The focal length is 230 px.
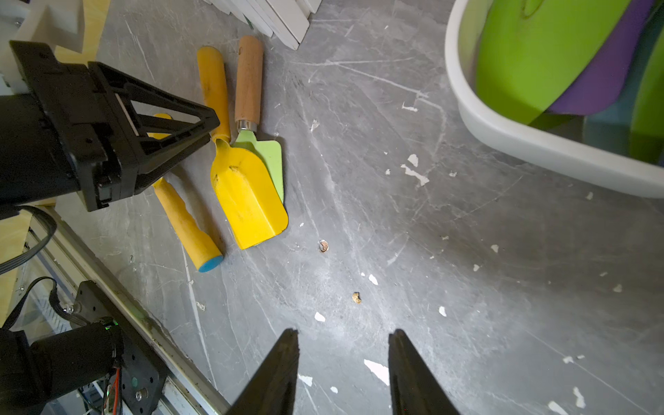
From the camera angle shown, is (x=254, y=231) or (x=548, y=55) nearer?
(x=548, y=55)

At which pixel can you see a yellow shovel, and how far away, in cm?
(248, 194), 21.4 cm

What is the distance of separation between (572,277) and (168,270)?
382mm

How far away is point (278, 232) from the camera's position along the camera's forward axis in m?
0.22

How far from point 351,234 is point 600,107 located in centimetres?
16.2

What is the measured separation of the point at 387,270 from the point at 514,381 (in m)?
0.10

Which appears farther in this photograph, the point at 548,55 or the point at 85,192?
the point at 85,192

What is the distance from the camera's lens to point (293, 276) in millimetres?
221

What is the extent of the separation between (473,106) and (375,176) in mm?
93

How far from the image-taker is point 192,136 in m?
0.19

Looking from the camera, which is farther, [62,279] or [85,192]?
[62,279]

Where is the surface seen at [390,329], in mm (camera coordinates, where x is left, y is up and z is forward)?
(-42, -89, 186)

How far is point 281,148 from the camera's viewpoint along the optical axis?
223mm

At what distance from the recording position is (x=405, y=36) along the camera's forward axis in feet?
0.62

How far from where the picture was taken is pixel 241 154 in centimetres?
21.7

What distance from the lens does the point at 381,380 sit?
0.19 m

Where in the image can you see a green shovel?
(272, 158)

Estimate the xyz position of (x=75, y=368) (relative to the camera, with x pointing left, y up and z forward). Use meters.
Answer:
(0.289, -0.163, 0.256)

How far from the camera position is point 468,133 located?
0.17 metres

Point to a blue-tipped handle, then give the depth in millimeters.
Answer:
(187,227), 240 millimeters
